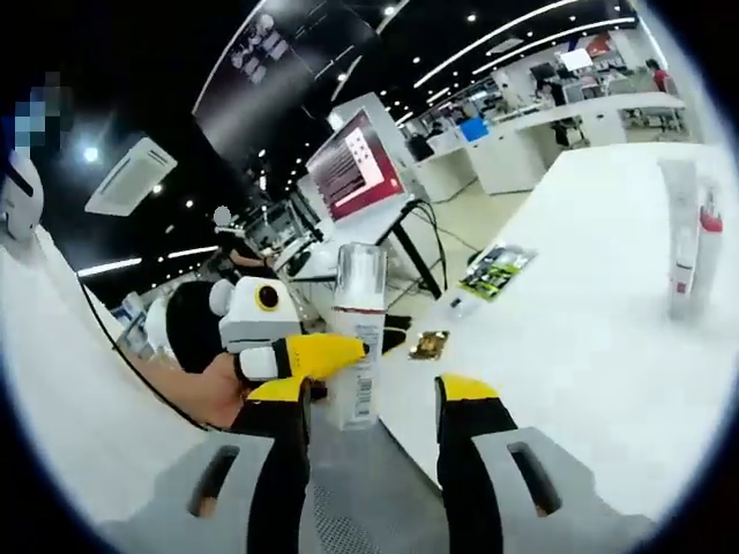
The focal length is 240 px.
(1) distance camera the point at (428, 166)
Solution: About 331 cm from the camera.
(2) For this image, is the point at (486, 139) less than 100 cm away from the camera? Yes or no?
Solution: No.
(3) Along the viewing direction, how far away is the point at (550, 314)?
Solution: Close to 28 cm.
